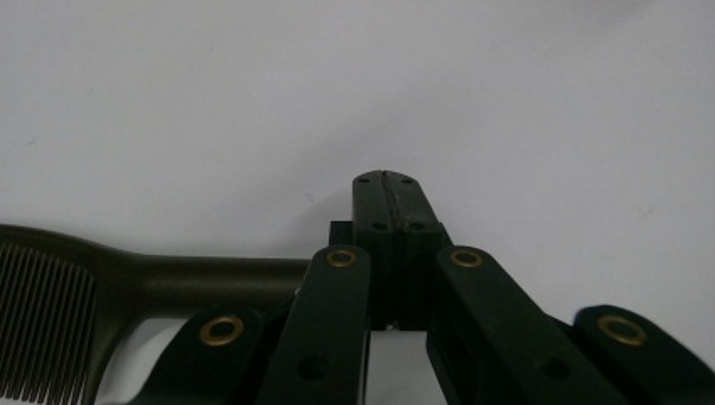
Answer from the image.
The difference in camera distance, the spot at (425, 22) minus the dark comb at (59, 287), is two inches.
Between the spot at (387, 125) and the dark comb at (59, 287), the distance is five inches.
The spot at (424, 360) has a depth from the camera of four inches.
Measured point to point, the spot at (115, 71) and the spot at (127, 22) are one inch apart.
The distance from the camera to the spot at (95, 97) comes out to six inches.
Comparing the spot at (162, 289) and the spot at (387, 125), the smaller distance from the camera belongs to the spot at (162, 289).
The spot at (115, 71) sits six inches from the camera.
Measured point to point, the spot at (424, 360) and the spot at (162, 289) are three inches apart.
